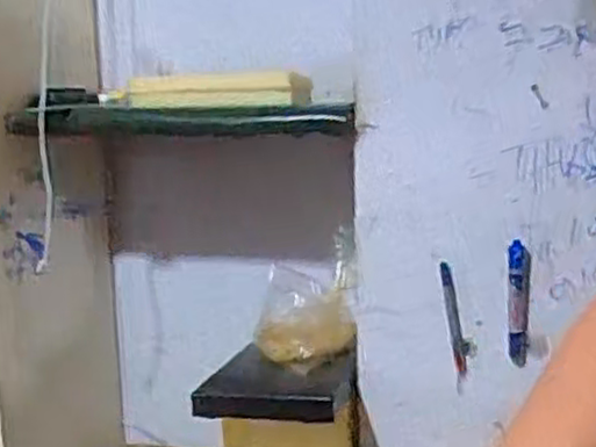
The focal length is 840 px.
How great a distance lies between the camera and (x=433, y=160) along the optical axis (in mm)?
930

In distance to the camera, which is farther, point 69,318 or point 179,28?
point 179,28

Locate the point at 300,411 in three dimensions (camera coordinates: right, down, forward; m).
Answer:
(0.003, 0.212, 0.941)

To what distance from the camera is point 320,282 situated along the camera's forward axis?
1.168 meters

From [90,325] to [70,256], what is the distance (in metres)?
0.164

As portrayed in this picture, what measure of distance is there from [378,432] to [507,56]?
1.510 ft

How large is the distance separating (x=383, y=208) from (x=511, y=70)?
0.207 meters

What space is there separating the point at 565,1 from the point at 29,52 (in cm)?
109.9

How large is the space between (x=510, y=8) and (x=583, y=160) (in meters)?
0.180

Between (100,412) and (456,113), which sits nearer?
(456,113)

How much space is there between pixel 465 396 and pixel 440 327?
3.48 inches

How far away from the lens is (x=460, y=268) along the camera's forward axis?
0.938 m

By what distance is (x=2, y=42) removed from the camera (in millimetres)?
1583

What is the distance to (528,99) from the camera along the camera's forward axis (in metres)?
0.890

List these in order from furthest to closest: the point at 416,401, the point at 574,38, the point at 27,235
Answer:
the point at 27,235, the point at 416,401, the point at 574,38

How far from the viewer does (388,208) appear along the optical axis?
95.6 centimetres

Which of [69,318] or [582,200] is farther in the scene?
[69,318]

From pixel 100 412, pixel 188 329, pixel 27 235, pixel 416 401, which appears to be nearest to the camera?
pixel 416 401

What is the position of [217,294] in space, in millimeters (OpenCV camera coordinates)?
(-120, 107, 1274)

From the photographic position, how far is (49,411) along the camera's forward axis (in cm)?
143.5

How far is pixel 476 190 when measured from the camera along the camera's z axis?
0.925 m

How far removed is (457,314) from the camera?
0.948 metres

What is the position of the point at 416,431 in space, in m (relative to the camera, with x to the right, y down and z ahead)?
(0.142, 0.248, 0.992)
